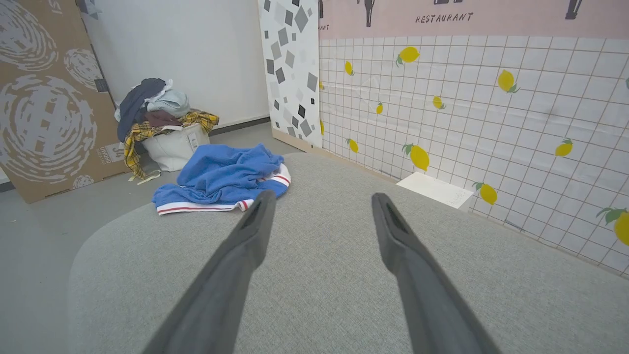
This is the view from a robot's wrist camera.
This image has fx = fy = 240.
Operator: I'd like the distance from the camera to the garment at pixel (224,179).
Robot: Maybe 16.7 in.
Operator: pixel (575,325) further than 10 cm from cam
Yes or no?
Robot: yes
